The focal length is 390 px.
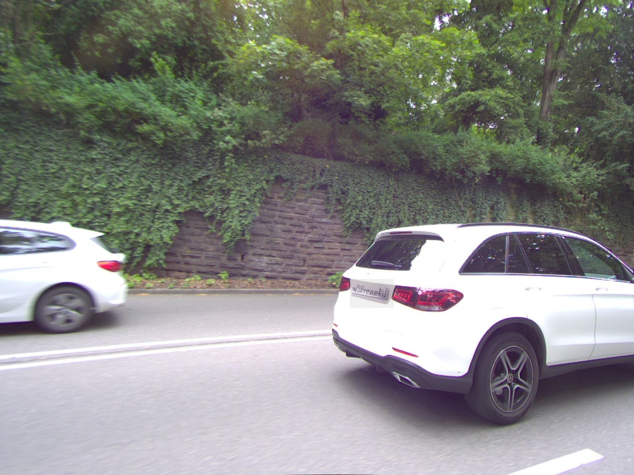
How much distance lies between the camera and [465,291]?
2976mm

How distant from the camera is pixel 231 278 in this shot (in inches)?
413

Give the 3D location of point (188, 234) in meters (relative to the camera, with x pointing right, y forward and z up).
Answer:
(-3.37, 10.45, 0.08)

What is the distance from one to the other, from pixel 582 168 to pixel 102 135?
16682mm

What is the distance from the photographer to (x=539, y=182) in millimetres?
14994

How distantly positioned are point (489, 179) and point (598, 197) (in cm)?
593

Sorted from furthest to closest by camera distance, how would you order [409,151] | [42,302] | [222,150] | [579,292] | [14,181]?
[409,151] → [222,150] → [14,181] → [42,302] → [579,292]

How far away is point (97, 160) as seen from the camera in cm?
956

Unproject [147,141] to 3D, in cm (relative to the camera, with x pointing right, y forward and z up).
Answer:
(-425, 1004, 231)

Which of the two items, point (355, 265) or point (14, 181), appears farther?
point (14, 181)

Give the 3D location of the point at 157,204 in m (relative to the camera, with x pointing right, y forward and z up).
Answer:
(-4.00, 10.05, 0.81)

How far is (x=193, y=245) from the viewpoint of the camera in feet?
34.7

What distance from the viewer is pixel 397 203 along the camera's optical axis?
41.4 feet

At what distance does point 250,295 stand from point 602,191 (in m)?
15.4

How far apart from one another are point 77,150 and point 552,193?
1599cm

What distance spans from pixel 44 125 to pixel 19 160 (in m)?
0.93

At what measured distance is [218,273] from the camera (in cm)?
1080

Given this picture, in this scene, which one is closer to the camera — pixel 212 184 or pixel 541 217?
pixel 212 184

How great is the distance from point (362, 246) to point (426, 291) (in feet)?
1.87

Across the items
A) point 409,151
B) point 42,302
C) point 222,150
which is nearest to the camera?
point 42,302

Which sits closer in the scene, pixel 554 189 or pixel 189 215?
pixel 189 215

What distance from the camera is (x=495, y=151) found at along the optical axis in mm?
13720

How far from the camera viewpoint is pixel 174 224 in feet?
33.7
